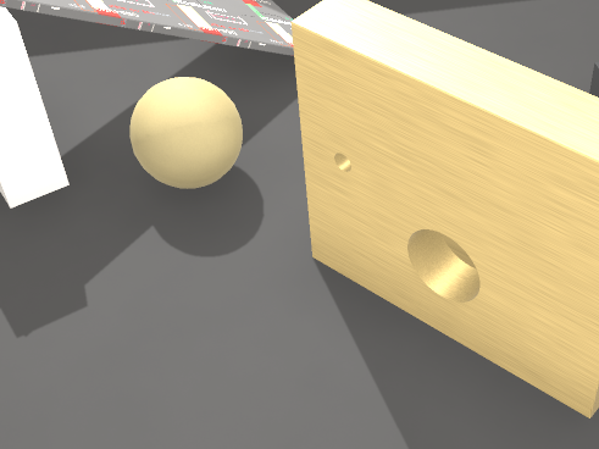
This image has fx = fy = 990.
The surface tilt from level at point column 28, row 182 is 90°.
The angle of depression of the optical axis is 44°.
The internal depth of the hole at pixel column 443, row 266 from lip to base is 0.9 inches.
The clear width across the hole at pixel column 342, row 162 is 0.4 inches.
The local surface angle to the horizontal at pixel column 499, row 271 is 90°.
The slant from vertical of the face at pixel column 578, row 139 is 90°.
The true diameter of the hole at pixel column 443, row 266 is 1.5 inches.
